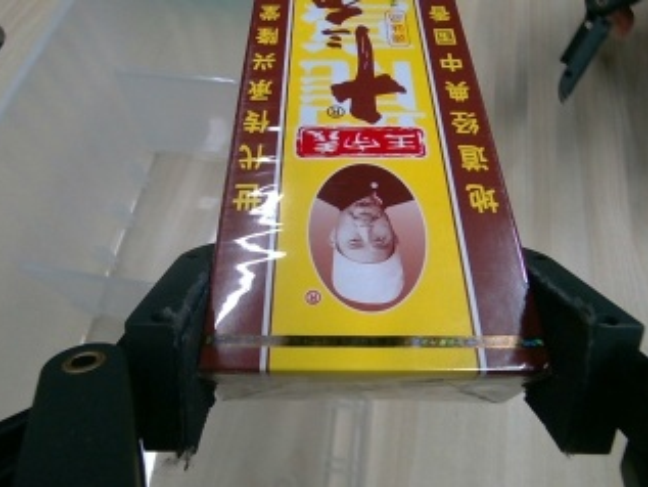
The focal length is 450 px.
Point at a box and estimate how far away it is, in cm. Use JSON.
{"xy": [371, 301], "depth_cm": 8.2}
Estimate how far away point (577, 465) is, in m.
0.190
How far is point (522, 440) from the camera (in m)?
0.194
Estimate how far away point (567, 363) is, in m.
0.074
